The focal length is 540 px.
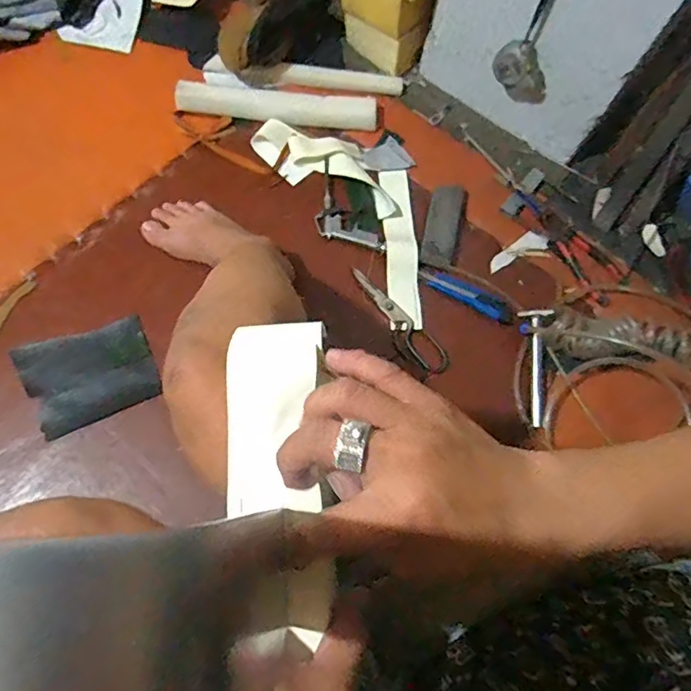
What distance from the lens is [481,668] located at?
32.8 cm

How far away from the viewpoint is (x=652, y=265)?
921 millimetres

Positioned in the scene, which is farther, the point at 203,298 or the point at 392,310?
the point at 392,310

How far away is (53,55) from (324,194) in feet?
1.894

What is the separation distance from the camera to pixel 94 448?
71.8cm

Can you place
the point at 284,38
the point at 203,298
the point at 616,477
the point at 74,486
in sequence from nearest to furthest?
the point at 616,477, the point at 203,298, the point at 74,486, the point at 284,38

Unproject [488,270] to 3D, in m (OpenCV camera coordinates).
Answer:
(0.228, -0.120, 0.878)

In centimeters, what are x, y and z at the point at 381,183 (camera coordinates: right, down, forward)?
(6.1, -27.6, 92.6)

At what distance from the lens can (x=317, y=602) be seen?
30.0 cm

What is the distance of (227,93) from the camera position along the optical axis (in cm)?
91.8

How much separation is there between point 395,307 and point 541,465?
1.780 ft

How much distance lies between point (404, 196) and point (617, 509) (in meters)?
0.688

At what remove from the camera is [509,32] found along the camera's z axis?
0.856 m

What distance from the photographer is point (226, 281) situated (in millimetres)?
489

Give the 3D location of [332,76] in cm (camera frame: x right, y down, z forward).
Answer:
(-2.4, -47.4, 95.6)

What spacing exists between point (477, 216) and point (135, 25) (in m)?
0.726

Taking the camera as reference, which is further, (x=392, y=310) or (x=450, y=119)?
(x=450, y=119)

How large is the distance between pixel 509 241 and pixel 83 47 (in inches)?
33.17

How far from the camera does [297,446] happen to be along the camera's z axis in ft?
0.927

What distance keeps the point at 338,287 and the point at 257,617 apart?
603 mm

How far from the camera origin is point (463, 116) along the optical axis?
97.5 centimetres

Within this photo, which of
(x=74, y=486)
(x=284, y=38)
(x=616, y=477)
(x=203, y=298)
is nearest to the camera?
(x=616, y=477)

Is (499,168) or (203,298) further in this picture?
(499,168)
